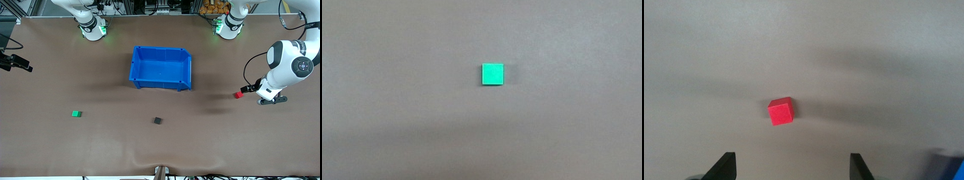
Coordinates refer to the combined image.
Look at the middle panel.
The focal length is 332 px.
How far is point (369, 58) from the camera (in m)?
0.587
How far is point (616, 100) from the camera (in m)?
0.588
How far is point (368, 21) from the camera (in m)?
0.576
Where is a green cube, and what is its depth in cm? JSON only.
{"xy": [492, 73], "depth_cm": 56.3}
